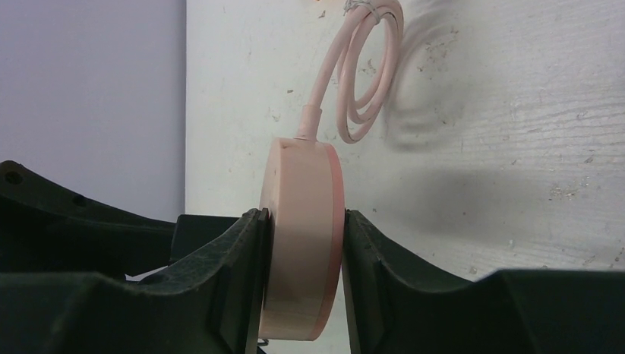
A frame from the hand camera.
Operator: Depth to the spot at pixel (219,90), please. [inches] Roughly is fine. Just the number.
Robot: 22
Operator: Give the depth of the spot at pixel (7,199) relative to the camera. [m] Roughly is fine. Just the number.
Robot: 0.17
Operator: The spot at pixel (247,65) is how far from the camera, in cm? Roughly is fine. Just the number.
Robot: 48
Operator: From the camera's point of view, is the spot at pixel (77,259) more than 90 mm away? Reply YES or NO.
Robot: YES
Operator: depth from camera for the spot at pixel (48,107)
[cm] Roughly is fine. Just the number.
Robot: 58
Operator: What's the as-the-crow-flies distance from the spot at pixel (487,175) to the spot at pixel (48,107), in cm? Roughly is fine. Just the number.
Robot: 70
